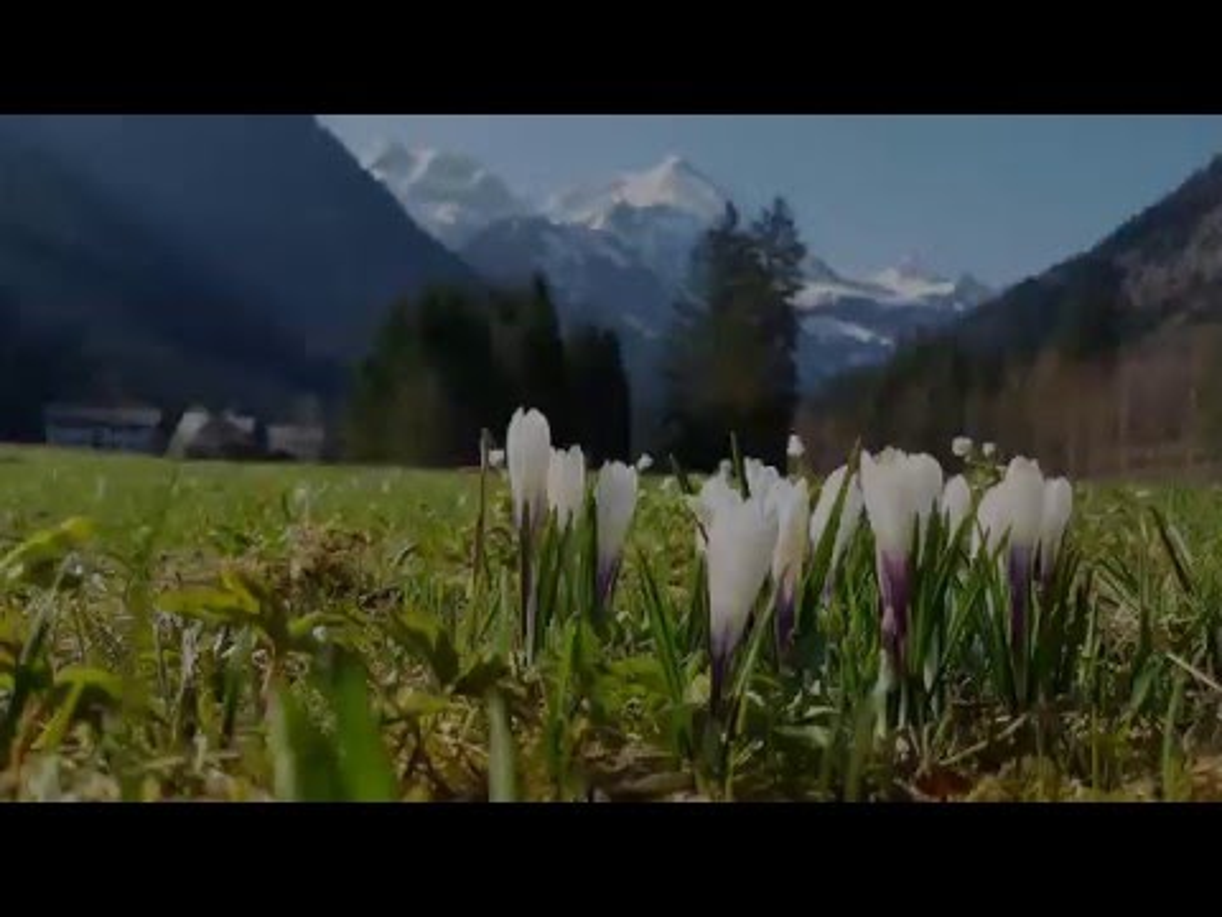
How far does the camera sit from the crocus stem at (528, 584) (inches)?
About 40 in.
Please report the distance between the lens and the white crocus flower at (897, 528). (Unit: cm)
About 92 cm.
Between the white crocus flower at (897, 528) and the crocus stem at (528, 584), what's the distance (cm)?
About 16 cm.
